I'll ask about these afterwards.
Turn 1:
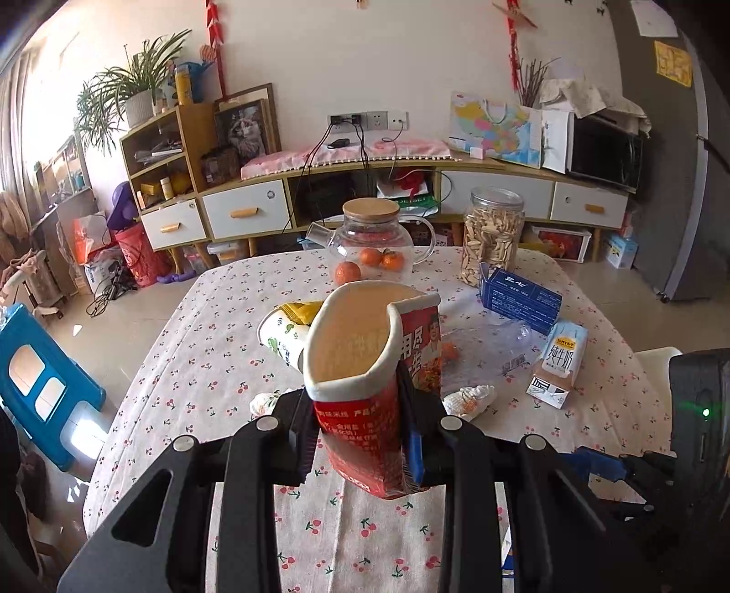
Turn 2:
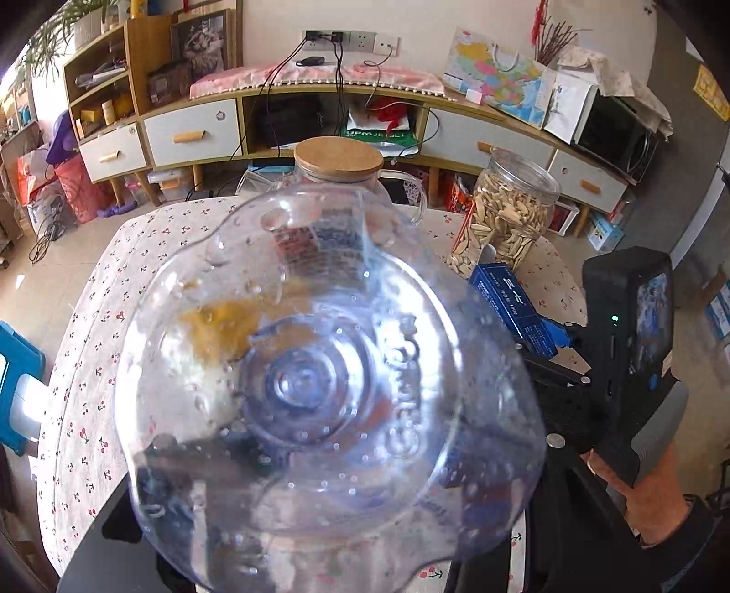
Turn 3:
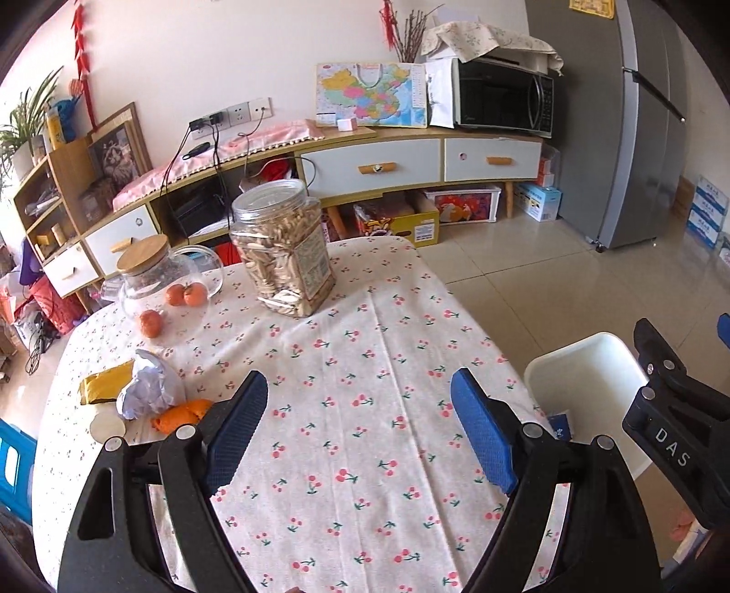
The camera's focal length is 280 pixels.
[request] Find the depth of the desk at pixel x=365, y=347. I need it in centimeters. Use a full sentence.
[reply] The distance from the camera to the desk at pixel x=365, y=347 comes out to 30.1 cm.
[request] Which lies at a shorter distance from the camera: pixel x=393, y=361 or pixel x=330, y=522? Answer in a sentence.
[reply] In the depth comparison of pixel x=393, y=361 and pixel x=330, y=522, the closer one is pixel x=330, y=522.
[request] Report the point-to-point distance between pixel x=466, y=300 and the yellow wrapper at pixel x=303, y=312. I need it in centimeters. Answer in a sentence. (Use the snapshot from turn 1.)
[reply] A straight line from pixel x=466, y=300 to the yellow wrapper at pixel x=303, y=312 would be 24.2 cm long.
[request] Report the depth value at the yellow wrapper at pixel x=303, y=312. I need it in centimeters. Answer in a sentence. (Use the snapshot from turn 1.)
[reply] The camera is separated from the yellow wrapper at pixel x=303, y=312 by 31.9 cm.
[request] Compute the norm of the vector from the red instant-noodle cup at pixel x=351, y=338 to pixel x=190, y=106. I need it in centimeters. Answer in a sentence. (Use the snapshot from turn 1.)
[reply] The straight-line distance between the red instant-noodle cup at pixel x=351, y=338 and pixel x=190, y=106 is 126.3 cm.
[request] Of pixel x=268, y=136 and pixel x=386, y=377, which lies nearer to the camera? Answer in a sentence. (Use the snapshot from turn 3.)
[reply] When pixel x=268, y=136 and pixel x=386, y=377 are compared by distance to the camera, the closer is pixel x=386, y=377.
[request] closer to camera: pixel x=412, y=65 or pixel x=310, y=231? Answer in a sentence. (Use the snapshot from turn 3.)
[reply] Of pixel x=412, y=65 and pixel x=310, y=231, nearest the camera position is pixel x=310, y=231.
